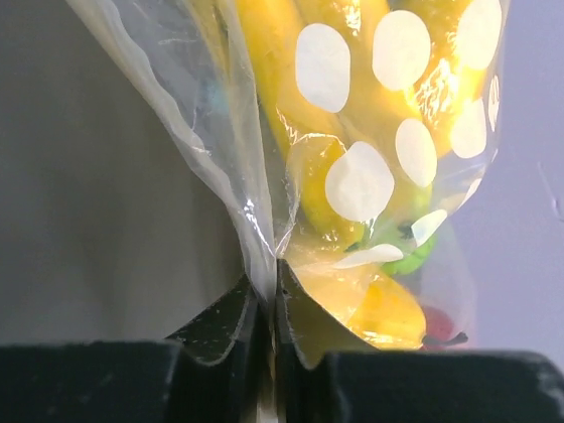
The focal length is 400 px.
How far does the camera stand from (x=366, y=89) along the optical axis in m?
0.163

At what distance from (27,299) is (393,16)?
17.6 cm

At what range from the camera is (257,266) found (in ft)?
0.425

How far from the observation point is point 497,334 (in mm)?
423

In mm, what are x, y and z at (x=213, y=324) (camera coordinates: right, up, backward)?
(-15, -24, -84)

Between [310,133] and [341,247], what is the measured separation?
52mm

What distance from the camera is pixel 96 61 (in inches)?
5.90

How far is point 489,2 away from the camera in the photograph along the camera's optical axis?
173 mm

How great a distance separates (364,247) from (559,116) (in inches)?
12.81

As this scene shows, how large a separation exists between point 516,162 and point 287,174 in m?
0.342

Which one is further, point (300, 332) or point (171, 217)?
point (171, 217)

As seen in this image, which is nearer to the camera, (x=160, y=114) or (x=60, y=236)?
(x=60, y=236)

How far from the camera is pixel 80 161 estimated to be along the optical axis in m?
0.147

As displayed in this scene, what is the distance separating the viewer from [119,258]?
0.162 metres

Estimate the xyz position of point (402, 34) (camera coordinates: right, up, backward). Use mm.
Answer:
(50, 73, -163)

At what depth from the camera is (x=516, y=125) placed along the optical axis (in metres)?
0.404

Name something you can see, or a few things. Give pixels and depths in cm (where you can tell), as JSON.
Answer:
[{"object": "green fruit", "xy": [413, 260]}, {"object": "yellow oval fruit", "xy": [388, 311], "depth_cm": 20.1}, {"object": "bag", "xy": [228, 139]}]

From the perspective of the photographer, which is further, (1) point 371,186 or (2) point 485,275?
(2) point 485,275
